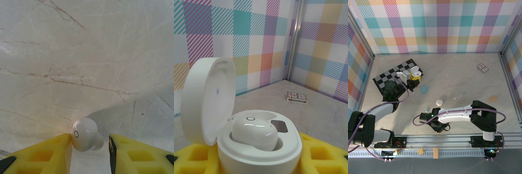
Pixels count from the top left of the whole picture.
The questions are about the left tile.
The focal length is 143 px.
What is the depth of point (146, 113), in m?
0.101
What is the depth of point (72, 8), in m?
0.064
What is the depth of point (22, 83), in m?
0.076
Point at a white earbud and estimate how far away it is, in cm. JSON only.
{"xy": [84, 134], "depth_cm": 8.6}
